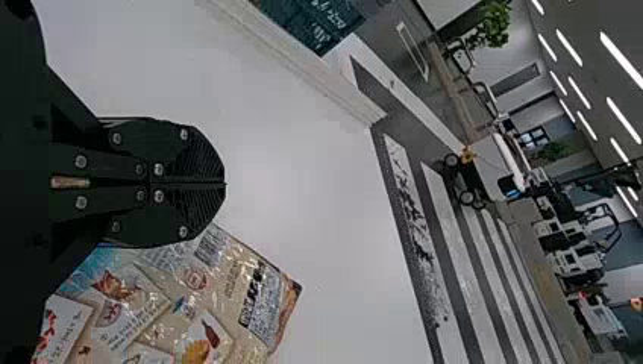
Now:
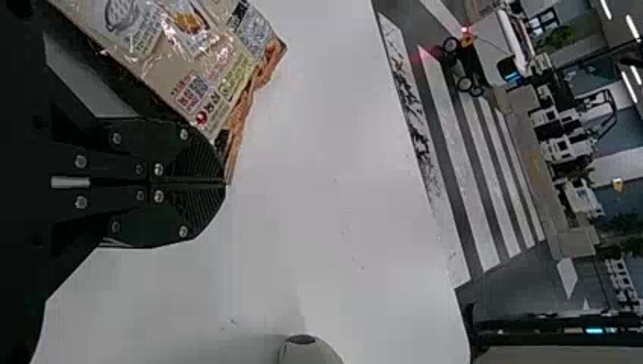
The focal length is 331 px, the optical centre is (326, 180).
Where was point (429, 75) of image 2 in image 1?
[431, 186]
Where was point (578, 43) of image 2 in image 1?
[571, 157]
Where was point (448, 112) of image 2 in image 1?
[451, 225]
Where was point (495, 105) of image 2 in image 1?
[497, 216]
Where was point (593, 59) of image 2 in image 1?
[589, 178]
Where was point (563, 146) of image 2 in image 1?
[571, 259]
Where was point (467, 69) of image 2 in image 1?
[469, 183]
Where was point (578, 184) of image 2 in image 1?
[593, 301]
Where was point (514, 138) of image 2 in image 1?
[520, 250]
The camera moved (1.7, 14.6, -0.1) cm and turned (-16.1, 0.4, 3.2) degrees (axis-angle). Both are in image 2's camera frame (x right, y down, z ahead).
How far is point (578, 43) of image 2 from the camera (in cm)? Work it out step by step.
In image 1: (571, 157)
Lens distortion: small
With the camera's turn undone = (571, 157) rotated by (16.1, -0.4, -3.2) degrees = (580, 45)
Parallax in x = 580 - 578 = 2 px, too small to triangulate
Depth: about 1160.1 cm
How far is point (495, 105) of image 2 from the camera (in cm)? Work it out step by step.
In image 1: (497, 216)
Lens distortion: small
With the camera's turn undone = (497, 216) rotated by (16.1, -0.4, -3.2) degrees = (495, 113)
Parallax in y = 113 - 105 = 8 px, too small to triangulate
Depth: about 547.7 cm
